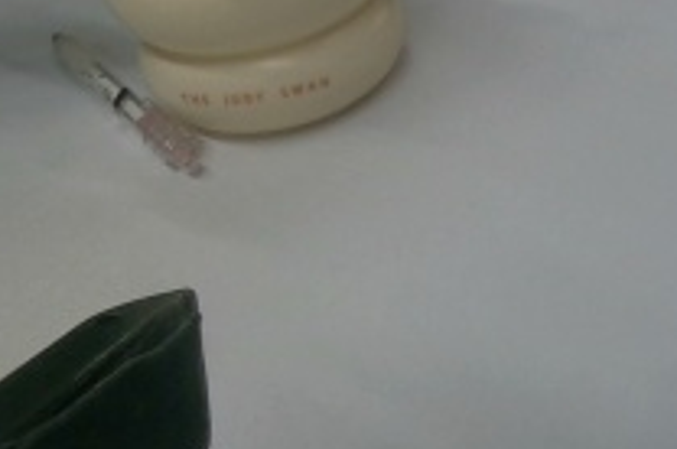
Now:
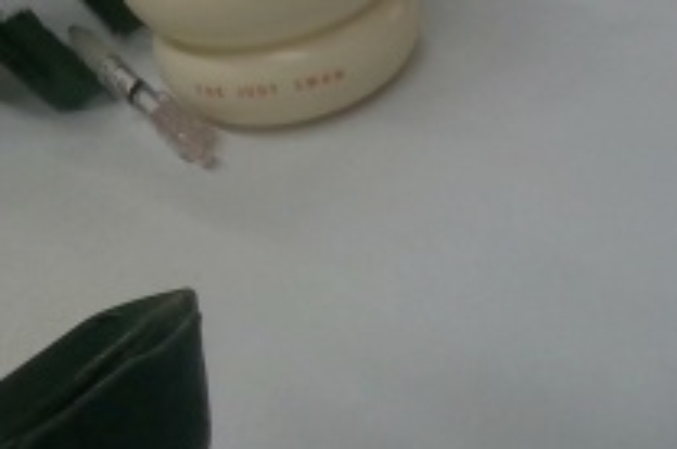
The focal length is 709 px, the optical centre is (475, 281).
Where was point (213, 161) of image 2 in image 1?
[199, 168]
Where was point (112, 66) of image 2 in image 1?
[96, 74]
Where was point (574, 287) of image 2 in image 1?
[559, 291]
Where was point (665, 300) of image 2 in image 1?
[649, 303]
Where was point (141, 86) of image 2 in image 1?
[126, 94]
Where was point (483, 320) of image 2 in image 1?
[469, 325]
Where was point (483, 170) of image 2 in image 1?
[468, 176]
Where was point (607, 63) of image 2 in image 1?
[590, 69]
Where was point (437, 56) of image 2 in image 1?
[422, 63]
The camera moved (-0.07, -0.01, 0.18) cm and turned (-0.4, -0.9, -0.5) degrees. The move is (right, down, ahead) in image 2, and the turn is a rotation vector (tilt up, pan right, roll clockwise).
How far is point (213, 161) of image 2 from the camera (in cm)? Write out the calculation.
Match in image 1: (199, 168)
Lens distortion: small
Corrected for the turn = (199, 168) rotated by (0.4, 0.9, 0.5) degrees = (212, 161)
Shift in x = 212 - 213 = -1 px, too small to triangulate
Depth: about 25.8 cm
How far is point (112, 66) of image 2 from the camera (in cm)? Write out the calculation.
Match in image 1: (96, 74)
Lens distortion: small
Corrected for the turn = (96, 74) rotated by (0.4, 0.9, 0.5) degrees = (111, 67)
Shift in x = 111 - 112 = -1 px, too small to triangulate
Depth: about 29.5 cm
